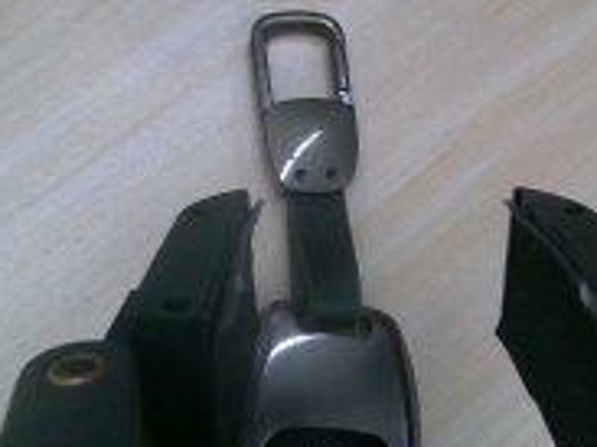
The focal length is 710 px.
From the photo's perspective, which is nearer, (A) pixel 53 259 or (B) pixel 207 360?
(B) pixel 207 360

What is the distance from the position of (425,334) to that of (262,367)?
4.4 centimetres

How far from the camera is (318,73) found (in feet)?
0.536

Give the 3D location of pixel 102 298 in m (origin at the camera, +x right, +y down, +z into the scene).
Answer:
(-0.040, 0.015, 0.148)

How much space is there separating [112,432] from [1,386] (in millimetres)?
93

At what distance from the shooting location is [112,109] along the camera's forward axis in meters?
0.153

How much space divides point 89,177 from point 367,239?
6.2 cm

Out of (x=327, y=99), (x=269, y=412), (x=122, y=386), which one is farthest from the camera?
(x=327, y=99)

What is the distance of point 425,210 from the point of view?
0.164 meters

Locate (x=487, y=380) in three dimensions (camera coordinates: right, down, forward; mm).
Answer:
(43, 36, 161)

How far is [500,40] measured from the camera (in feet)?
0.568

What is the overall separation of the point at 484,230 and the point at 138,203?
7.9 cm

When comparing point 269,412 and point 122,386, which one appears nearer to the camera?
point 122,386

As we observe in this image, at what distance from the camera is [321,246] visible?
14.5cm

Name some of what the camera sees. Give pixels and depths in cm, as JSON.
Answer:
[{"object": "dark car key fob", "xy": [324, 432], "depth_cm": 13.2}]

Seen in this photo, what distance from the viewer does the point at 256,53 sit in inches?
6.19

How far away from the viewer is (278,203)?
158 mm

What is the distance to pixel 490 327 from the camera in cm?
16.3
